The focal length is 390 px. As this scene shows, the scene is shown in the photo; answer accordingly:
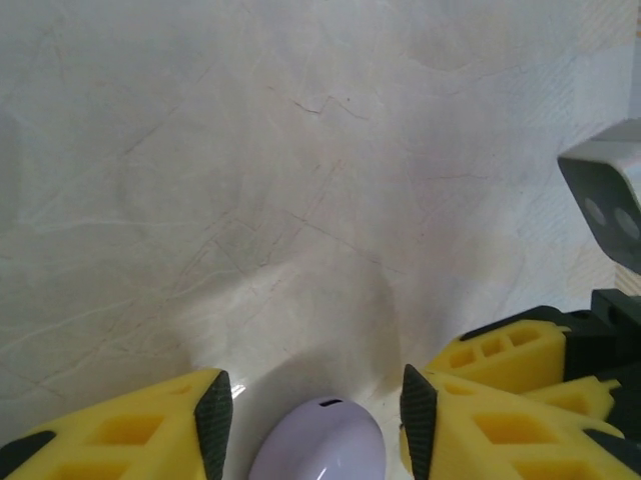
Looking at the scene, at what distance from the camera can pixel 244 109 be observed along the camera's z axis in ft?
0.322

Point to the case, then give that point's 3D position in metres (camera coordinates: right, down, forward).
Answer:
(318, 444), at (0.001, 0.055, 0.105)

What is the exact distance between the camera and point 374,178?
0.448 feet

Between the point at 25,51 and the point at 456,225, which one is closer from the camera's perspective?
the point at 25,51

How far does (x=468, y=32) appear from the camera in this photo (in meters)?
0.170

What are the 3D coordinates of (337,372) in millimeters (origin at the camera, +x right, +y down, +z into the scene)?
(8, 45, 134)

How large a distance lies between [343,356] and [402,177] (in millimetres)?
69

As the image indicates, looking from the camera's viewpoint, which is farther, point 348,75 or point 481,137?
point 481,137

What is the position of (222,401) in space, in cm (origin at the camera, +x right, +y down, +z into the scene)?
(-2.0, 3.5, 8.5)

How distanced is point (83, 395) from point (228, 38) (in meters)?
0.085

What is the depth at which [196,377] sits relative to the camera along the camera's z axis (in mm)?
82

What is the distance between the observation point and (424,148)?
0.156 meters

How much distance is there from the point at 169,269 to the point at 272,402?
0.053 metres

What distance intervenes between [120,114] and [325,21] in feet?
0.217

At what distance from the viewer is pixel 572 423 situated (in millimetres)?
62

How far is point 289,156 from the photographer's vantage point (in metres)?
0.110

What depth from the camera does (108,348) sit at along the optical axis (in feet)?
0.270

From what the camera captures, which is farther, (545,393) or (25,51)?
(545,393)
